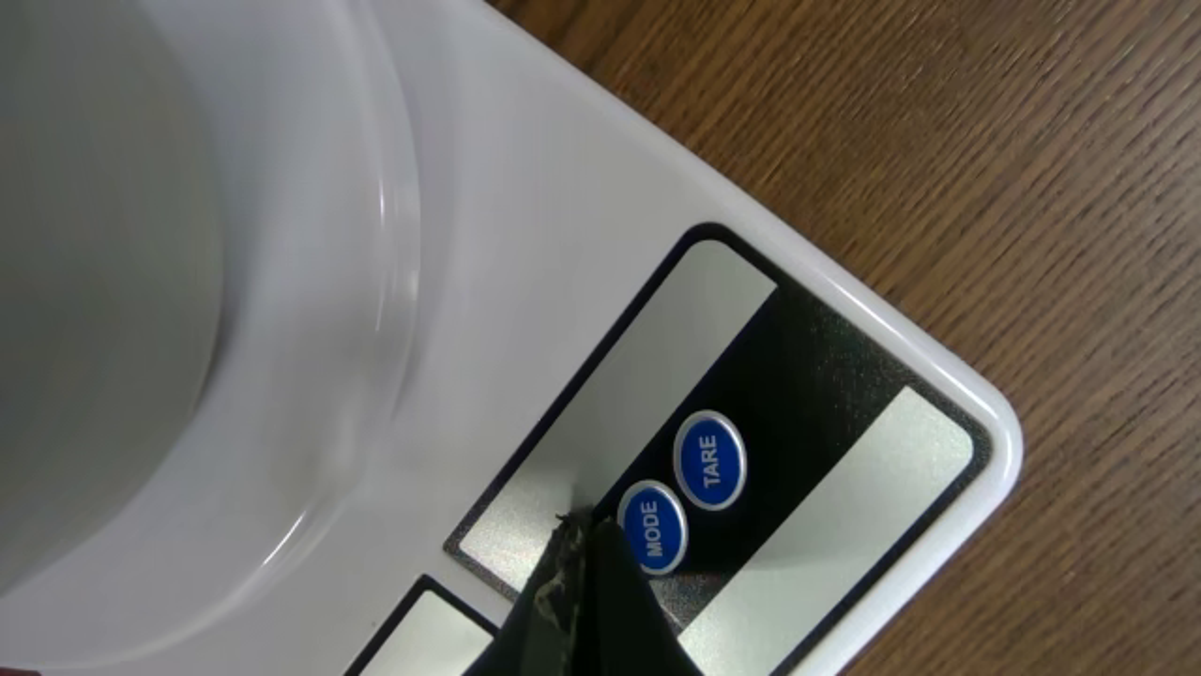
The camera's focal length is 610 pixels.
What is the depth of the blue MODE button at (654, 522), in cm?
9.7
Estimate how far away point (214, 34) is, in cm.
8.6
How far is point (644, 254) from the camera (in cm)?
9.1
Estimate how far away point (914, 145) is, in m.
0.10
